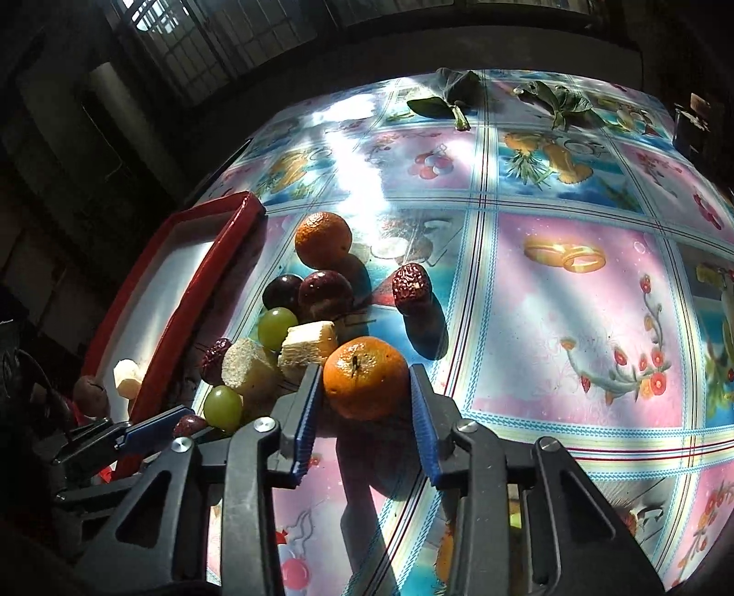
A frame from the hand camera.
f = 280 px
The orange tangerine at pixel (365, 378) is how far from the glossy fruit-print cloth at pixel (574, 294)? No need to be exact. about 11cm
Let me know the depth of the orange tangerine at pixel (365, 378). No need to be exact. about 10cm
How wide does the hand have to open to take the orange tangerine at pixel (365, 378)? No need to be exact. about 3cm
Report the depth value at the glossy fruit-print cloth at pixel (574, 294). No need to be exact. about 12cm
